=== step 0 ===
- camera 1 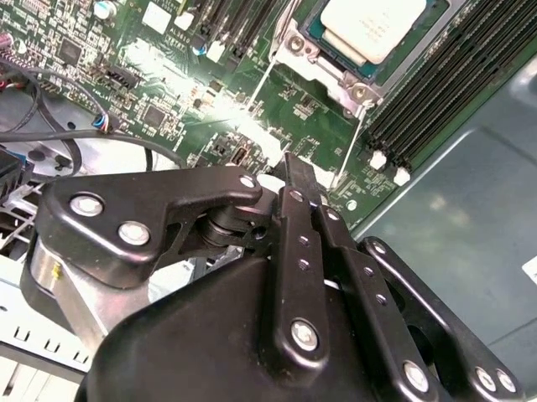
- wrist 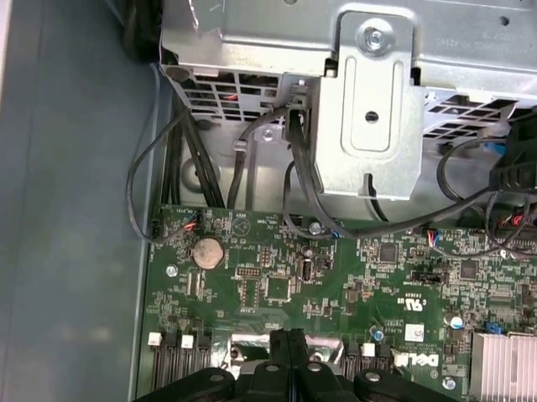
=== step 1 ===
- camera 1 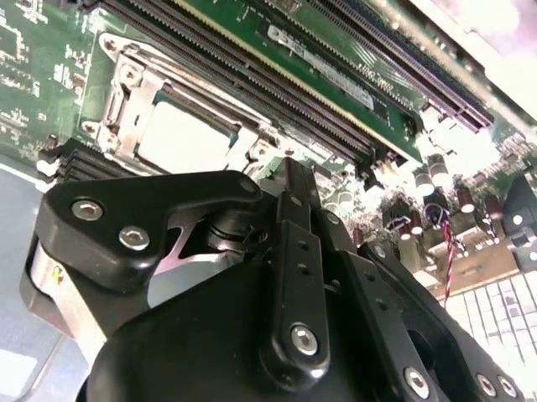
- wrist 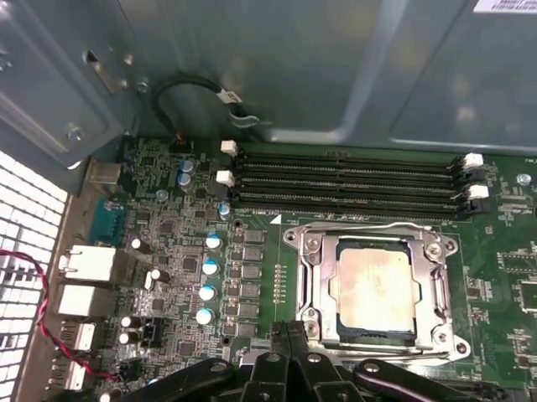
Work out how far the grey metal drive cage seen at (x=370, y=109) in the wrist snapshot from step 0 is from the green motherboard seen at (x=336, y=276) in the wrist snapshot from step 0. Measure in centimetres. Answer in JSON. {"answer_cm": 12.1}
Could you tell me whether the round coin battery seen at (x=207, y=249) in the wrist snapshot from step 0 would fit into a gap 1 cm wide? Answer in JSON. {"answer": false}
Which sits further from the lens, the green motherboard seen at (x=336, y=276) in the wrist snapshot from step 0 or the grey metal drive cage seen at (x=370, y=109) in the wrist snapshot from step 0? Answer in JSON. {"answer": "green motherboard"}
